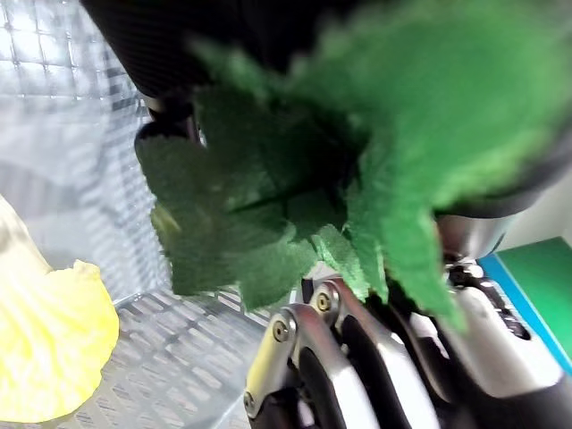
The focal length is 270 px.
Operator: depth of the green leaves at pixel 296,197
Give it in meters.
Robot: around 0.077m
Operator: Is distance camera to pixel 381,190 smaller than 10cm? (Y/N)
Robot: Y
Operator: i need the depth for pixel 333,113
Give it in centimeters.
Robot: around 6.4cm
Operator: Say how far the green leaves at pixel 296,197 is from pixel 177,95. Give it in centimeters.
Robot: around 4.0cm
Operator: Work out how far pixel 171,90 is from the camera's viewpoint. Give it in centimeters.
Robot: around 7.0cm
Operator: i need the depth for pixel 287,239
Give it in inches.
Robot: around 3.4in
